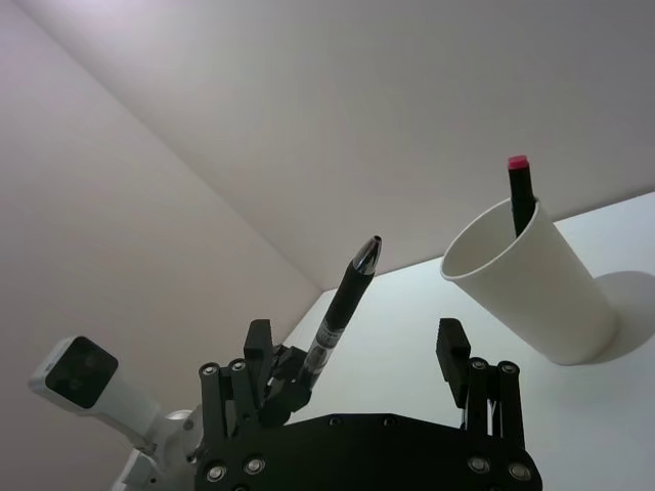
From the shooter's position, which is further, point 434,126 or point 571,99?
point 434,126

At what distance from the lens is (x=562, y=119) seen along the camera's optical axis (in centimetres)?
38.3

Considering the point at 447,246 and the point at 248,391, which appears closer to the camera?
the point at 248,391

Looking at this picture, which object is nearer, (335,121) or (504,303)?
(504,303)

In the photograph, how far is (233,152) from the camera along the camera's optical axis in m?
0.824

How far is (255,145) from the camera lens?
75.5 cm

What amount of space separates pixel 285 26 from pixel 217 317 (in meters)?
0.663

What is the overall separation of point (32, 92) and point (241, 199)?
1.586ft

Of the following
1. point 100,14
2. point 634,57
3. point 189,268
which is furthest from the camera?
point 189,268

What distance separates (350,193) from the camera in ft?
2.274

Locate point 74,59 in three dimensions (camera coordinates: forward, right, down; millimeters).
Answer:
(897, -575, -419)

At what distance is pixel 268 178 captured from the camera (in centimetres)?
82.1

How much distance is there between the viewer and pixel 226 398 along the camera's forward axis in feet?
0.473

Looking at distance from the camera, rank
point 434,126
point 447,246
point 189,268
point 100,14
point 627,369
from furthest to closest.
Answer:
point 189,268 > point 100,14 > point 447,246 > point 434,126 > point 627,369

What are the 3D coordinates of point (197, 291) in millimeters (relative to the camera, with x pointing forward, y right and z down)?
(934, -308, 106)

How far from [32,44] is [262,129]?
1.943 feet

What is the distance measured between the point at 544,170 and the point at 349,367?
37.8cm

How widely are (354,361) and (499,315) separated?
34.6 centimetres

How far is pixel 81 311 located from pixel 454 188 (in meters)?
0.749

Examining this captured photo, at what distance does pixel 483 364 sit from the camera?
150 millimetres

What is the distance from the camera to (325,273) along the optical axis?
1.002 m

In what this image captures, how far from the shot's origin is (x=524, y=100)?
15.45 inches

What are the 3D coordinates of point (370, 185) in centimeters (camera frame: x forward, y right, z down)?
(64.3, 6.6, -9.6)
